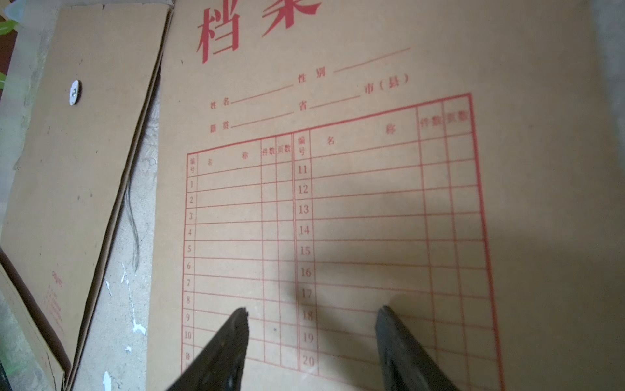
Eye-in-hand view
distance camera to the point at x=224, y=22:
14.8 centimeters
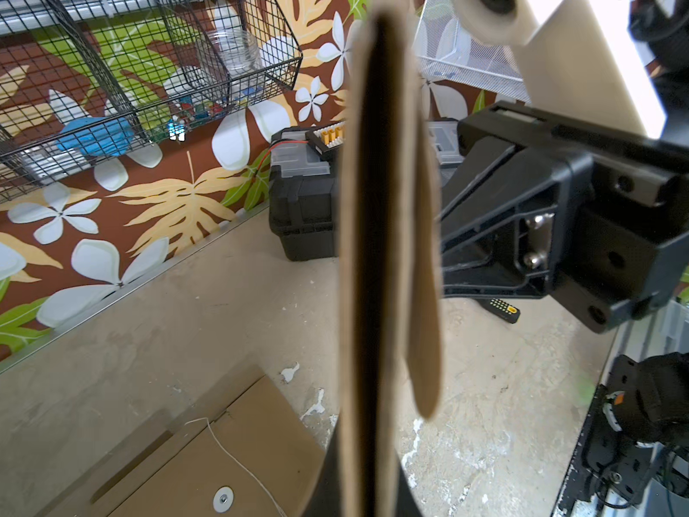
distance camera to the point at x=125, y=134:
35.0 centimeters
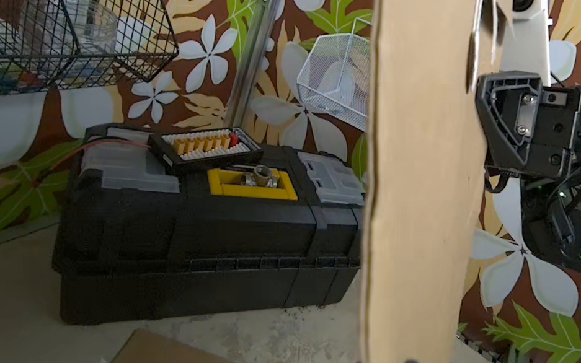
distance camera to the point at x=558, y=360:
71.2 centimeters
